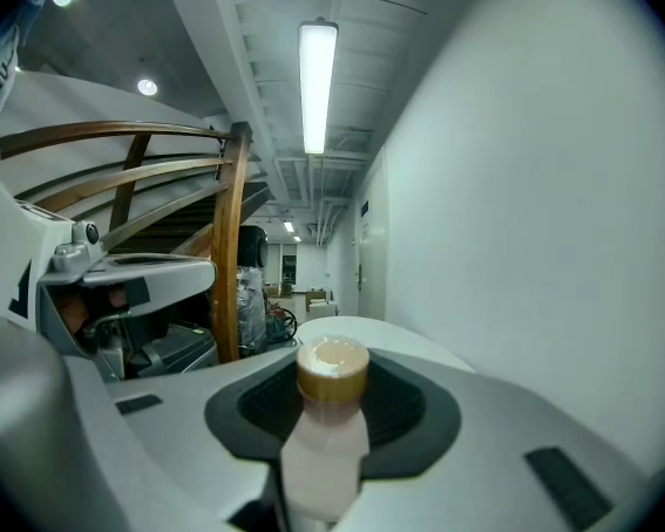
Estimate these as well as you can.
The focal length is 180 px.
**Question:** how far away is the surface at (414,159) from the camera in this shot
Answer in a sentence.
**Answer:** The z-distance from the camera to the surface at (414,159) is 23 inches.

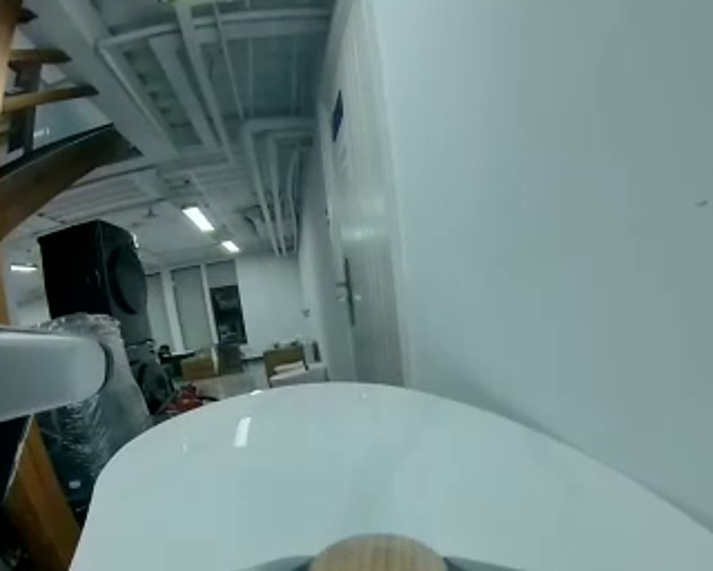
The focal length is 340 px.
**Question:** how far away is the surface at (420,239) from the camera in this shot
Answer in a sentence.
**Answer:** The z-distance from the camera to the surface at (420,239) is 21 inches.

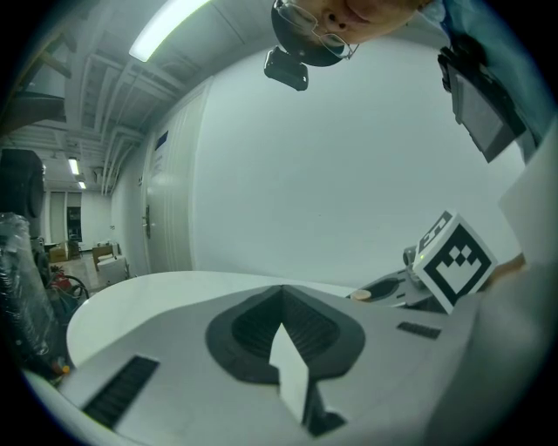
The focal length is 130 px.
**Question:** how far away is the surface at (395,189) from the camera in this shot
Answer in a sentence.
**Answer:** The z-distance from the camera to the surface at (395,189) is 11 inches.

